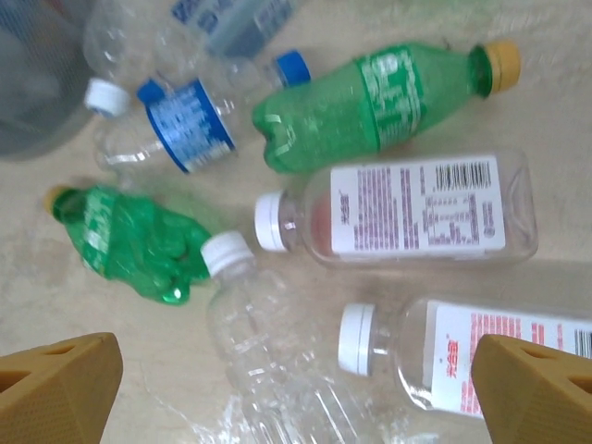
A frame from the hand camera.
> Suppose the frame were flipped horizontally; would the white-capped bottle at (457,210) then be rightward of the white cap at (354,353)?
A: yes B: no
B
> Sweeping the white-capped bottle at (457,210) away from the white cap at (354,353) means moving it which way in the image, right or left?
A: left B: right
B
